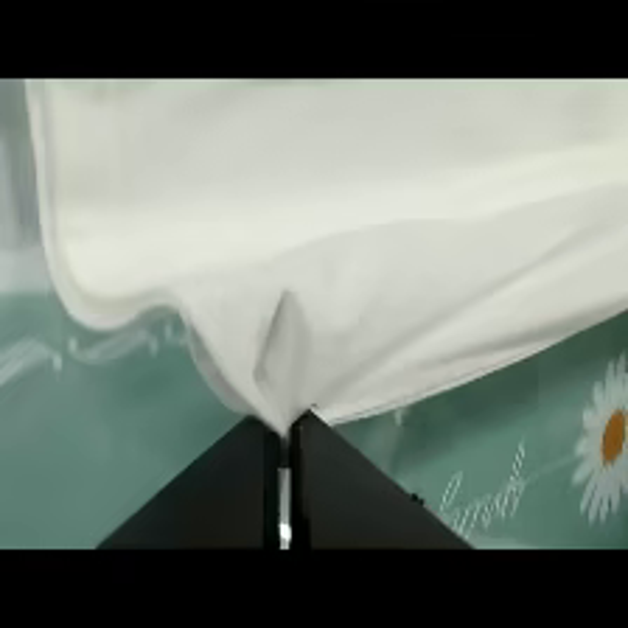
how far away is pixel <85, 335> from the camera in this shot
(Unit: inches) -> Maybe 8in.
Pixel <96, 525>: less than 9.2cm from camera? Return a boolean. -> false
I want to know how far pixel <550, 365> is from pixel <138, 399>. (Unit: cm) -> Roughly 27cm.
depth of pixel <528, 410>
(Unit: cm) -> 39cm or so.
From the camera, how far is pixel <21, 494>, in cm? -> Close to 21cm.
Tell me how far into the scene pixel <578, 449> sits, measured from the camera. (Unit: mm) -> Roughly 438mm from the viewpoint.
